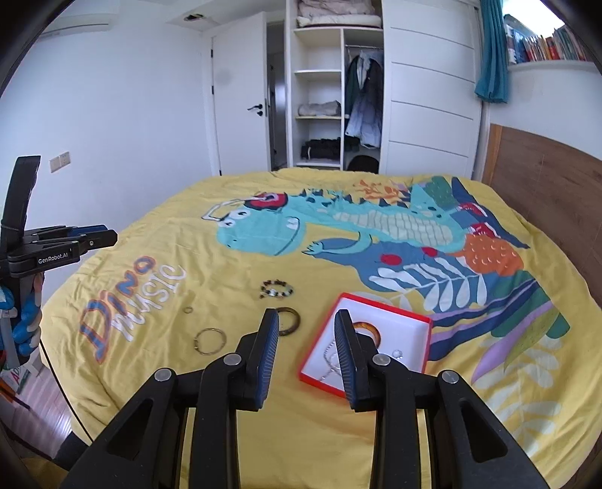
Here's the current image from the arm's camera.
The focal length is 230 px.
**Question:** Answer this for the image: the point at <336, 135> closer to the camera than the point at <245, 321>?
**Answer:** no

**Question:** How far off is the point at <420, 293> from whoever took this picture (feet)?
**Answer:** 1.7

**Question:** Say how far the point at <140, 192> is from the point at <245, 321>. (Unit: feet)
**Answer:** 6.1

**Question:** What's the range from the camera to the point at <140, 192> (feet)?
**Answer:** 5.2

